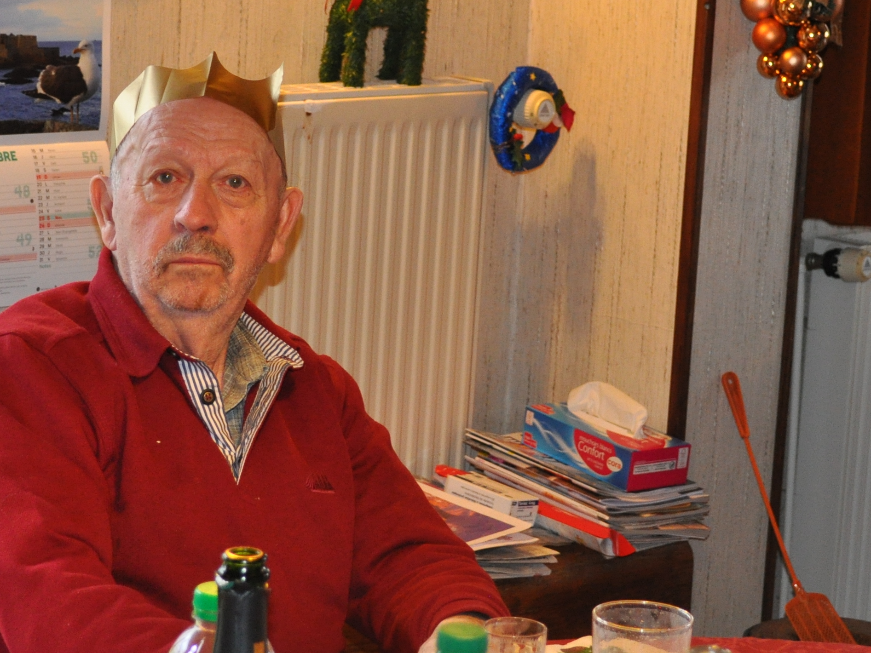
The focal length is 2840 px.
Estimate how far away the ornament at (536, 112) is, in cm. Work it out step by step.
Opposite edges: (530, 65), (530, 169)
Physical size ≈ 14.6 cm
Size in the image = 169 − 65 = 104 px
Depth = focal length × physical size / size in the image = 2840 × 14.6 / 104 = 398.7 cm
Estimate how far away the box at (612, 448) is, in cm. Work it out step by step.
Opposite edges: (523, 427), (688, 473)
Physical size ≈ 23.5 cm
Size in the image = √((688 − 523)² + (473 − 427)²) = 171 px
Depth = focal length × physical size / size in the image = 2840 × 23.5 / 171 = 390.3 cm
